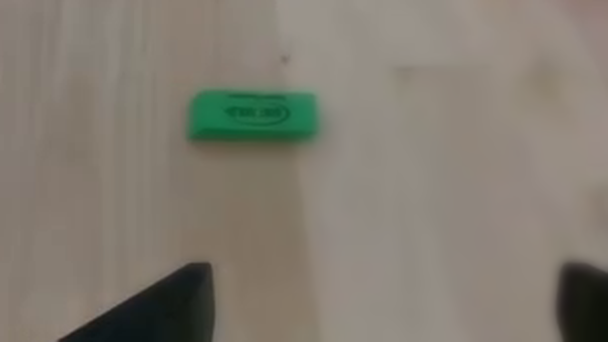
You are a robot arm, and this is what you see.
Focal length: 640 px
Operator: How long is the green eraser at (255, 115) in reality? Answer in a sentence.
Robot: That's around 4.9 centimetres.
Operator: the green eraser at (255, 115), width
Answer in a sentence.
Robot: I'd say 2.0 centimetres.
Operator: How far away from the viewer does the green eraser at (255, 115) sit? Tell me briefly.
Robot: Close to 24.3 centimetres.
